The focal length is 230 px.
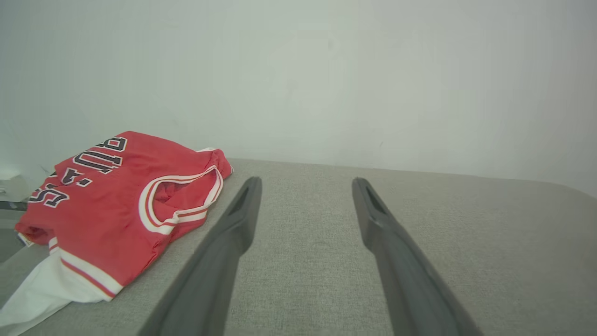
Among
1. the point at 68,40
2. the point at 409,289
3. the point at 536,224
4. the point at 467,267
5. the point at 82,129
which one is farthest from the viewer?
the point at 82,129

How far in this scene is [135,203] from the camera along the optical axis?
0.900 ft

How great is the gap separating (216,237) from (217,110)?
1.953 ft

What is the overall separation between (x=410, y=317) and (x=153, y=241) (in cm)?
25.6

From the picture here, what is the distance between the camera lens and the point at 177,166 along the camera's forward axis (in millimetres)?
353

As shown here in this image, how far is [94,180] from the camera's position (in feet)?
0.896

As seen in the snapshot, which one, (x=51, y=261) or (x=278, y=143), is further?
(x=278, y=143)

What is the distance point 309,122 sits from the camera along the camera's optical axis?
62.0cm

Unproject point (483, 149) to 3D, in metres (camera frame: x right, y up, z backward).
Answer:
(0.560, 0.089, -0.662)

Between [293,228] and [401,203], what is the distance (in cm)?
18.3

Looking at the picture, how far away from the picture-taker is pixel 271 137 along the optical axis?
24.99 inches

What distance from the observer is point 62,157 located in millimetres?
637

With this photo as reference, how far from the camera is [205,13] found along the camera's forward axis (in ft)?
1.663

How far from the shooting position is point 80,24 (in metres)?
0.501

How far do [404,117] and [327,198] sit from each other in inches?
16.44

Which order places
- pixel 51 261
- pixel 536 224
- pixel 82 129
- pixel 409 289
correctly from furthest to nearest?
pixel 82 129 → pixel 536 224 → pixel 51 261 → pixel 409 289

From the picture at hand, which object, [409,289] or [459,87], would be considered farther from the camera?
[459,87]

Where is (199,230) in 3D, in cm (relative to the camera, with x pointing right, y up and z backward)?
(-12.1, -6.4, -27.3)

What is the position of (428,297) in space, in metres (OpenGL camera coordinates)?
(0.033, -0.030, -0.056)

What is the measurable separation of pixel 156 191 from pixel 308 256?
0.223 metres

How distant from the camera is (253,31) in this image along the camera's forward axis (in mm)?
526

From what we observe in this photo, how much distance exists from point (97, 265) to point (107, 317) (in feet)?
0.156

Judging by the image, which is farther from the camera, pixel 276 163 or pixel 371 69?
pixel 371 69
